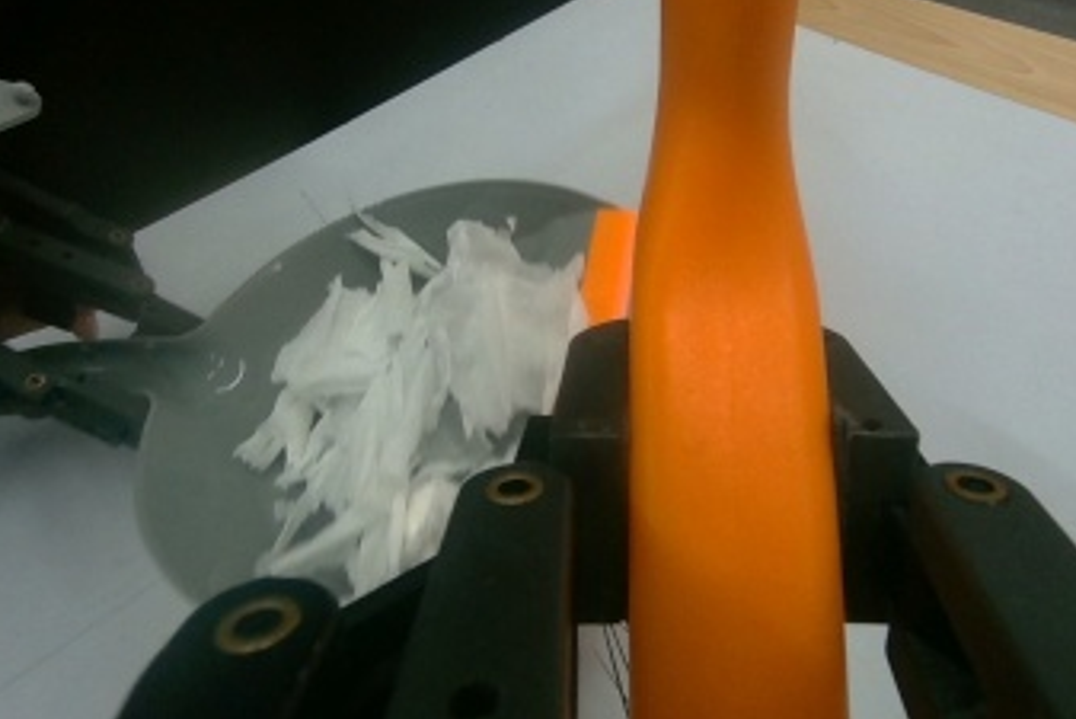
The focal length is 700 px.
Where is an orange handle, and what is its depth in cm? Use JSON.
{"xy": [732, 576], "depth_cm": 7.2}
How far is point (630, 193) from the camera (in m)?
0.350
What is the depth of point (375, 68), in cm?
46.7
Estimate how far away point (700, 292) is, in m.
0.084
